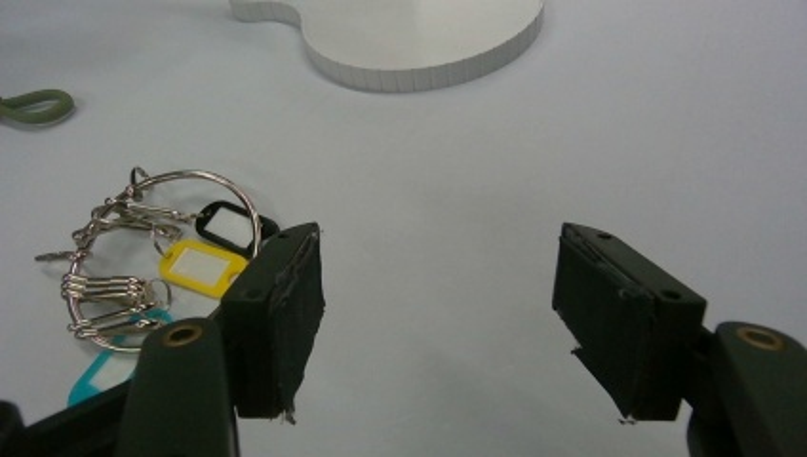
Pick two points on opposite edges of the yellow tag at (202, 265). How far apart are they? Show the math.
Real span ~ 2.2 cm
Opposite edges: (194, 289), (209, 246)
Apparent span = sqrt((209 - 194)**2 + (289 - 246)**2) = 46 px
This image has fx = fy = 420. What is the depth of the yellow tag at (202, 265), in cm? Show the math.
Distance from the camera = focal length * real span / apparent span = 420 * 2.2 / 46 = 20.1 cm
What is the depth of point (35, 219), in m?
0.230
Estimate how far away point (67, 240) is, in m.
0.218
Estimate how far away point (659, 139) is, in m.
0.204
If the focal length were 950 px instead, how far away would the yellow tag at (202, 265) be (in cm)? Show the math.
Distance from the camera = focal length * real span / apparent span = 950 * 2.2 / 46 = 45.4 cm
